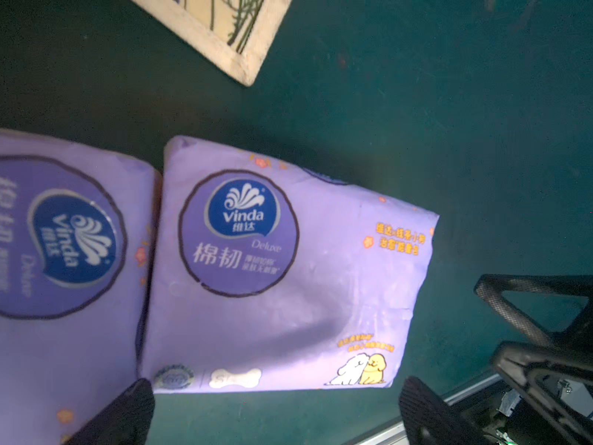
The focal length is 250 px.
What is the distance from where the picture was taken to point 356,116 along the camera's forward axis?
0.172 meters

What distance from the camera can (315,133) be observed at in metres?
0.162

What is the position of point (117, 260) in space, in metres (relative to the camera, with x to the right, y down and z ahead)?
(-0.059, 0.012, 0.077)

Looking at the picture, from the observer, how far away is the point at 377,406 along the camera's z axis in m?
0.233

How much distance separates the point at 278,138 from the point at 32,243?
0.120 m

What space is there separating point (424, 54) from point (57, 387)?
0.257 meters

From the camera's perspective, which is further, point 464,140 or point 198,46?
point 464,140

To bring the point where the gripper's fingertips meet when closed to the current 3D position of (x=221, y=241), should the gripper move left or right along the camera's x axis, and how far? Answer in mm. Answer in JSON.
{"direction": "left", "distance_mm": 21}

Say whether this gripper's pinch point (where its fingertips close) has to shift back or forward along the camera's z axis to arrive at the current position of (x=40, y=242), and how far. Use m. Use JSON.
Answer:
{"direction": "back", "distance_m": 0.025}

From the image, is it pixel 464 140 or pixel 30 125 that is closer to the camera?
pixel 30 125

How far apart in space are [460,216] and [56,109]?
0.283m

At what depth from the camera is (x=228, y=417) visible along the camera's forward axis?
173 millimetres

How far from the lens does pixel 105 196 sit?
7.4cm

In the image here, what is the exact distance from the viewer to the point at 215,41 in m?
0.126

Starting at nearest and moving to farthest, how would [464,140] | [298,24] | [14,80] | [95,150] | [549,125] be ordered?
1. [95,150]
2. [14,80]
3. [298,24]
4. [464,140]
5. [549,125]

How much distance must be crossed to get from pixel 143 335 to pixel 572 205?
41.7cm

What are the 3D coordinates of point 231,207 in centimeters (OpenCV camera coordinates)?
(-2.4, -0.5, 9.0)

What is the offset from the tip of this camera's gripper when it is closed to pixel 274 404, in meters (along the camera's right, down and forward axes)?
(-0.011, 0.077, 0.094)

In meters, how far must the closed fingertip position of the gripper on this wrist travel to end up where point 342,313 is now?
0.038

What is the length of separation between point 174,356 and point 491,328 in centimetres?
32.2

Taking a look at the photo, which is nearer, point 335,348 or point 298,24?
point 335,348

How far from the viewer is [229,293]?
94mm

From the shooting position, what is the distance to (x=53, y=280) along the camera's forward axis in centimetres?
7.0

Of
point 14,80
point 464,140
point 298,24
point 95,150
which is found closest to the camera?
point 95,150

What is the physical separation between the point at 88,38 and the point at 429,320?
302 millimetres

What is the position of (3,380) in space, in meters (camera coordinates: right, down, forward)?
(-0.091, 0.046, 0.069)

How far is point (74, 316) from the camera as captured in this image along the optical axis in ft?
0.243
